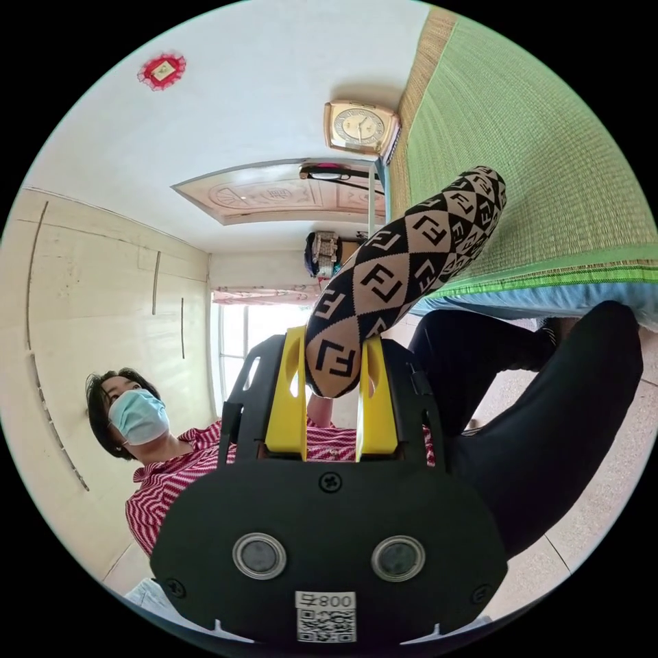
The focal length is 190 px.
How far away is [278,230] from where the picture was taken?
2302 mm

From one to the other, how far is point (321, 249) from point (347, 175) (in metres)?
1.175

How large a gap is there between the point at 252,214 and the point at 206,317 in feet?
7.187

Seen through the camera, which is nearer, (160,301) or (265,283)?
(160,301)

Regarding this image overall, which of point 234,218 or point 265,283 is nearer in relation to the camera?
point 234,218

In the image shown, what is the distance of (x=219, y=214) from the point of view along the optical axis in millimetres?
1864

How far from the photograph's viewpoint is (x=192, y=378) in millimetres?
2958

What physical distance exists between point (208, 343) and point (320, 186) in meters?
3.291

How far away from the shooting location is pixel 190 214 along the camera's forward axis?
1.624 m

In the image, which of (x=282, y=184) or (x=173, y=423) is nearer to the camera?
(x=282, y=184)

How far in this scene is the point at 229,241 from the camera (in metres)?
2.573

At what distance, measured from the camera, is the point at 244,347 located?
351.0 centimetres

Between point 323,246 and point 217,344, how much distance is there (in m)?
2.808

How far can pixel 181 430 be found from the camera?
98.31 inches

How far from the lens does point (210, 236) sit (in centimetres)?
231.7

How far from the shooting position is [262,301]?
10.051ft

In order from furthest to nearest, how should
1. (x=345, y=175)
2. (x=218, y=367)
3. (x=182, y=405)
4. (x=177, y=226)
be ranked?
1. (x=218, y=367)
2. (x=182, y=405)
3. (x=177, y=226)
4. (x=345, y=175)

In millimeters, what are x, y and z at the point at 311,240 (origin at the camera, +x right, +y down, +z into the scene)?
(-187, -1217, 2229)

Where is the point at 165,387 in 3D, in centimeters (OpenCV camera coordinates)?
(-247.7, 77.2, 226.8)

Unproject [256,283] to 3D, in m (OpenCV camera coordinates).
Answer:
(-1.202, -0.928, 3.102)

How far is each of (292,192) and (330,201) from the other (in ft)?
1.323

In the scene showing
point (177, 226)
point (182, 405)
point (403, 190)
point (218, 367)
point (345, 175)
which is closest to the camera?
point (403, 190)

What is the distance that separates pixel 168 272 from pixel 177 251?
1.230ft
